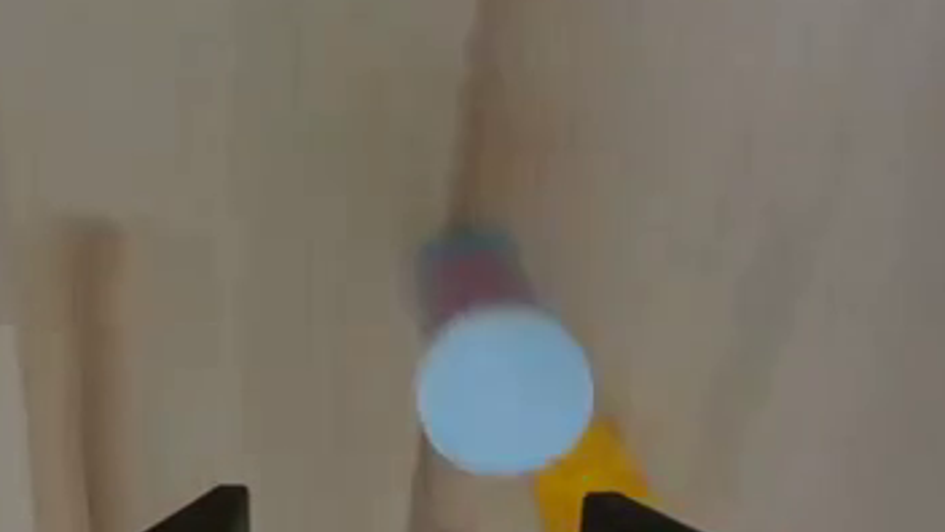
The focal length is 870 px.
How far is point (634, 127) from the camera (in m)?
0.171
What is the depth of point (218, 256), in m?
0.183
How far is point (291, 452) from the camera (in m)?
0.202
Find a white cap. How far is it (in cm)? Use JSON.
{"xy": [503, 369], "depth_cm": 12.4}
